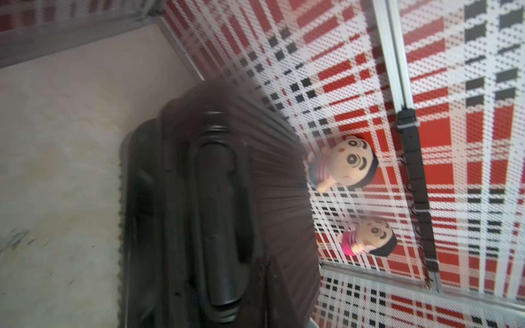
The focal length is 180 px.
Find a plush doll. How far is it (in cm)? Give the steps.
Pixel: (347, 164)
Opposite edges: (334, 147), (349, 186)
Apparent span = √((349 - 334)² + (186 - 147)²) = 42 px
True span ≈ 9.4 cm
Depth = focal length × true span / apparent span = 180 × 9.4 / 42 = 40.3 cm
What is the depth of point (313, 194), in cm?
68.1
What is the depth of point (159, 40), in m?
0.470
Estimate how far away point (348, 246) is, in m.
0.626
